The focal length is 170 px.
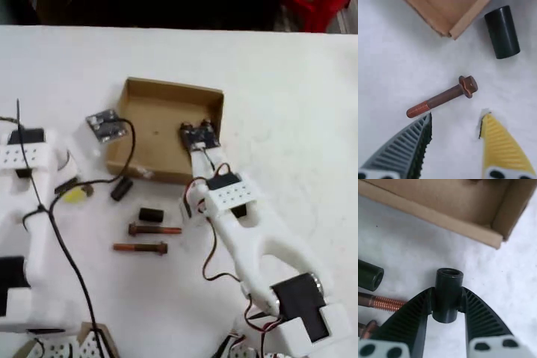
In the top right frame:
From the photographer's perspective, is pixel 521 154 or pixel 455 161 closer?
pixel 521 154

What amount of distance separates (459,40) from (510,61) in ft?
0.156

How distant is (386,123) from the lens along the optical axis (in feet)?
0.626

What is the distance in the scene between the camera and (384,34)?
16.2 centimetres

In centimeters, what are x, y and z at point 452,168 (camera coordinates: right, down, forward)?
(0.5, 9.0, 19.2)

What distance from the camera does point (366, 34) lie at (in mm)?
165

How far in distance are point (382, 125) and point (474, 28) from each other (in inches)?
5.62

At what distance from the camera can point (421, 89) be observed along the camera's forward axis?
171 millimetres

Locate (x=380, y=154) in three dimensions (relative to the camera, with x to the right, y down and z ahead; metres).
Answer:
(-0.035, 0.034, 0.086)

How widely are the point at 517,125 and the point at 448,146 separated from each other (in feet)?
0.243

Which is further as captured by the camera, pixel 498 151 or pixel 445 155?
pixel 445 155

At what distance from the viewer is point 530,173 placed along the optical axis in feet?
0.262

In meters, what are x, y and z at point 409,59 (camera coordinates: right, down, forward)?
(-0.038, -0.029, 0.164)

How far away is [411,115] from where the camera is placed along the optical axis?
0.173 meters

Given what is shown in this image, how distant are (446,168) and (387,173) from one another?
0.134 metres

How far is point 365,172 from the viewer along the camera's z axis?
0.074 metres

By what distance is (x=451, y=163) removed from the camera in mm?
191

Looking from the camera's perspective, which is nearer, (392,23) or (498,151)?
(498,151)

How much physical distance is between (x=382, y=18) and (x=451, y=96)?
0.319ft

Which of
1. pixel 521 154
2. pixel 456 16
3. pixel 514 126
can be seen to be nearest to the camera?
pixel 521 154

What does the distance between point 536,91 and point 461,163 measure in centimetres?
10.8

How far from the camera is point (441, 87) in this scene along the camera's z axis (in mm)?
166

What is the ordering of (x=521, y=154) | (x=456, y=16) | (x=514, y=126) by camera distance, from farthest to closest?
(x=514, y=126)
(x=456, y=16)
(x=521, y=154)
